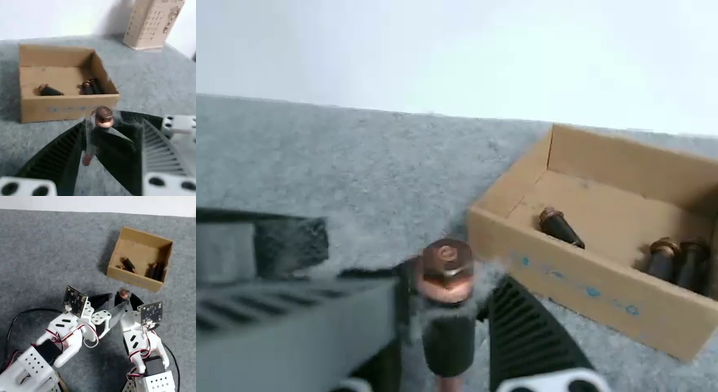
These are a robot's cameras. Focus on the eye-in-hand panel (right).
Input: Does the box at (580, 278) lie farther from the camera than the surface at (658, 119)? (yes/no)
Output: No
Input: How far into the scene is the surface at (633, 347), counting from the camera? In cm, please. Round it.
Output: 22 cm
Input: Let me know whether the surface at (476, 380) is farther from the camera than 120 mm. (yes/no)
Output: Yes
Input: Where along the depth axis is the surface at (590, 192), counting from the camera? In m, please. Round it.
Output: 0.34 m
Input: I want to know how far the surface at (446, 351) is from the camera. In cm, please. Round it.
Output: 11 cm
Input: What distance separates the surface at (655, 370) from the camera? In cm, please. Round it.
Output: 20 cm
